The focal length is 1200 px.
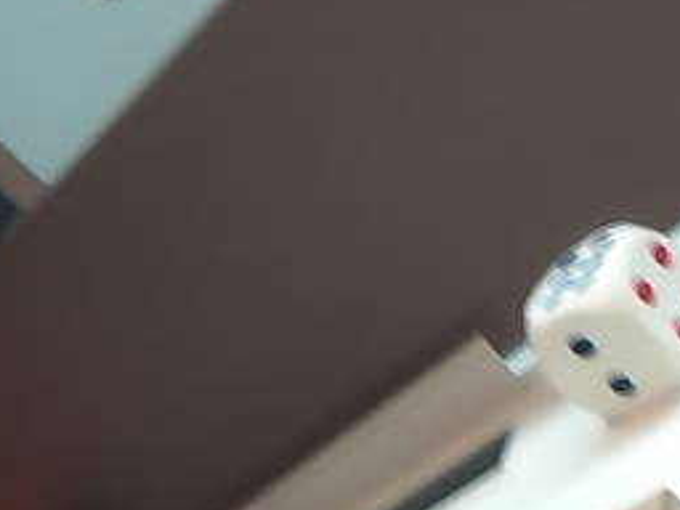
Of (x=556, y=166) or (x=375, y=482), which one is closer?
(x=556, y=166)

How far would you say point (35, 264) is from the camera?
0.97m

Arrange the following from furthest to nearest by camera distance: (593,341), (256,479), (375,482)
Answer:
(256,479), (375,482), (593,341)

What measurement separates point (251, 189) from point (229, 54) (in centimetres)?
10.0

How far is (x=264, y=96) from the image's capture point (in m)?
0.83

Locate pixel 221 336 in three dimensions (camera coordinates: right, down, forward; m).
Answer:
(-0.091, 0.063, 0.949)

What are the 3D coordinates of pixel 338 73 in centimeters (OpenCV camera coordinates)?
(0.0, -12.0, 81.0)

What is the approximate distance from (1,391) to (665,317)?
0.62 m

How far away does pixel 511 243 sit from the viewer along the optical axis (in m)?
0.83

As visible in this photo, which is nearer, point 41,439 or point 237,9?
point 237,9

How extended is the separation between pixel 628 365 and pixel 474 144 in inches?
8.62

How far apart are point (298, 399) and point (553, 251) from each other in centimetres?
25.3

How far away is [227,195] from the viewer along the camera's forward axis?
2.895 feet

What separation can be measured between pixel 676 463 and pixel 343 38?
360mm

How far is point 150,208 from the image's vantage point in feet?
2.98

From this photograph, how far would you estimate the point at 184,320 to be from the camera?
0.95 meters

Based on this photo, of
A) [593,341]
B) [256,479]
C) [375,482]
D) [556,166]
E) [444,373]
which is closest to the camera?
[593,341]

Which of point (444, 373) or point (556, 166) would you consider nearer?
point (556, 166)

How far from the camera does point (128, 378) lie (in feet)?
3.27

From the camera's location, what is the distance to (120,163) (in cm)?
89.6

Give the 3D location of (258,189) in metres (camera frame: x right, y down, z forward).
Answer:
(-0.057, -0.046, 0.872)

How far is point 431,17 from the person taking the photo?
2.532ft

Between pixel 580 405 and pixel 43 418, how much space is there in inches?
21.02
